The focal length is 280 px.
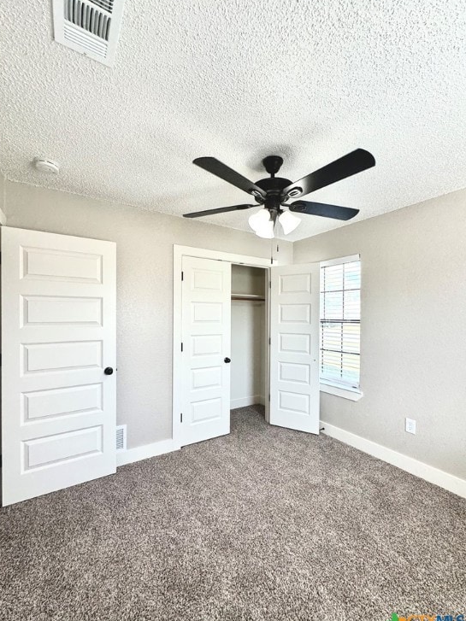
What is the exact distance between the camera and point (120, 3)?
1.01 m

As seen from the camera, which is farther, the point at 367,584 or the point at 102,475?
the point at 102,475

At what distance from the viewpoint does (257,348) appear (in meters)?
4.73

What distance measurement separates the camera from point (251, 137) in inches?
68.7

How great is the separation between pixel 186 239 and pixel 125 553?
275cm

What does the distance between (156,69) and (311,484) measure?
304 centimetres

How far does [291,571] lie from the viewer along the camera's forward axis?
156cm

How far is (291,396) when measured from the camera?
3.57 meters

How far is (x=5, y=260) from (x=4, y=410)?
3.86ft

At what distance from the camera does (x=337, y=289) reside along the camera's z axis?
11.5 feet

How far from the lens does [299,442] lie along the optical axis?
3.19m

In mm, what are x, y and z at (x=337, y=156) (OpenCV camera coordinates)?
(728, -1072, 1948)

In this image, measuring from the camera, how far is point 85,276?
8.16ft

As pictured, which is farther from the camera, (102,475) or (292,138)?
(102,475)

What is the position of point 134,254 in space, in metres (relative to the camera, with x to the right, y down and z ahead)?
(-1.01, -0.58, 2.85)

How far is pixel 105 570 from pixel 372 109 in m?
2.98

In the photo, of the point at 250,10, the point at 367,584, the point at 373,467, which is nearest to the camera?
the point at 250,10

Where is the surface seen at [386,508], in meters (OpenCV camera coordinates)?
(1.19, 1.53, 2.10)

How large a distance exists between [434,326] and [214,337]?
2242 mm

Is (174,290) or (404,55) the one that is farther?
(174,290)

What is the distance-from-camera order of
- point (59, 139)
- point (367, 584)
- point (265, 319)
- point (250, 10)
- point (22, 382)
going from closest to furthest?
point (250, 10)
point (367, 584)
point (59, 139)
point (22, 382)
point (265, 319)

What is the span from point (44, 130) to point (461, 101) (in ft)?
7.66

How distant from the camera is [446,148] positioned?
184 centimetres
